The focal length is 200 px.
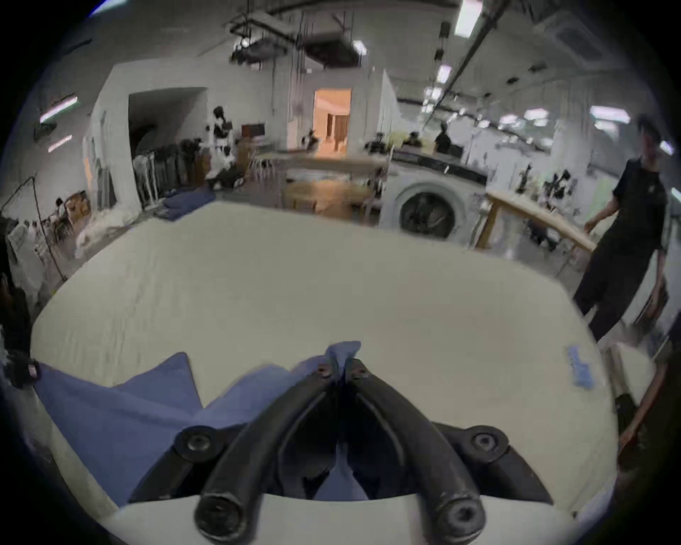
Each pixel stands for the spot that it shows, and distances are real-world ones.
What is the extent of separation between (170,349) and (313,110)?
22.246 feet

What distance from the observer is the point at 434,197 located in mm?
1041

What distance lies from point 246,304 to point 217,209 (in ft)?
2.077

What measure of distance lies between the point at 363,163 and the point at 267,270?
96.0 centimetres

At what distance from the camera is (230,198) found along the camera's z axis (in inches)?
108.04

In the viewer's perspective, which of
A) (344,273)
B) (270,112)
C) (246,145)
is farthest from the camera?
(270,112)

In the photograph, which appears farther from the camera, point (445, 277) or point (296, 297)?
point (445, 277)

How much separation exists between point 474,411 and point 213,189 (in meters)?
4.134

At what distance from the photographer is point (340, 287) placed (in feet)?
1.432

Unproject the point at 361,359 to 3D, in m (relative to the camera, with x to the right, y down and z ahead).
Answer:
(0.034, 0.138, 0.302)

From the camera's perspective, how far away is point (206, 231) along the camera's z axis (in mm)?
601

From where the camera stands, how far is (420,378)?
0.278 metres

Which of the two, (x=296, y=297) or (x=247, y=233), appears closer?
(x=296, y=297)

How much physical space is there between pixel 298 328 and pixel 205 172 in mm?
4996

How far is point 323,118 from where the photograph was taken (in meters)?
5.036

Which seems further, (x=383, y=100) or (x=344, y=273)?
(x=383, y=100)

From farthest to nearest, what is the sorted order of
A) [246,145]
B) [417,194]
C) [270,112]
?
[270,112] → [246,145] → [417,194]

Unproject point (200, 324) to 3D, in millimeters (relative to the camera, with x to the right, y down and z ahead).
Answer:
(-261, 96, 313)

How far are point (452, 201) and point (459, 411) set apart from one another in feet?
3.604

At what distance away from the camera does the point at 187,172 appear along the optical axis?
3.325 m

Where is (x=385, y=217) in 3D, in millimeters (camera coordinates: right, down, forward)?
(278, -342, 1197)

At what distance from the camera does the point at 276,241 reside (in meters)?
0.576

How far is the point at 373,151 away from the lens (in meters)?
2.164
